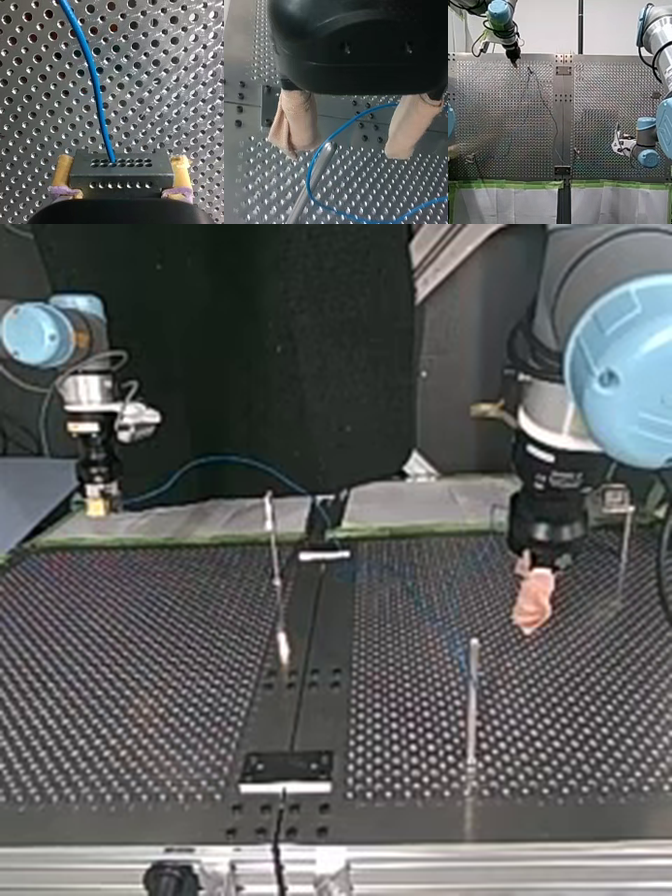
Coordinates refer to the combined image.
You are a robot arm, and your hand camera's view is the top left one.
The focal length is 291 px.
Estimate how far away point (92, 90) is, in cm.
31.1
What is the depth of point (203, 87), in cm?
31.2
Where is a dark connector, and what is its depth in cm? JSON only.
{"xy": [120, 169], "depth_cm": 10.0}
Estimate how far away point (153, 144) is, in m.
0.336
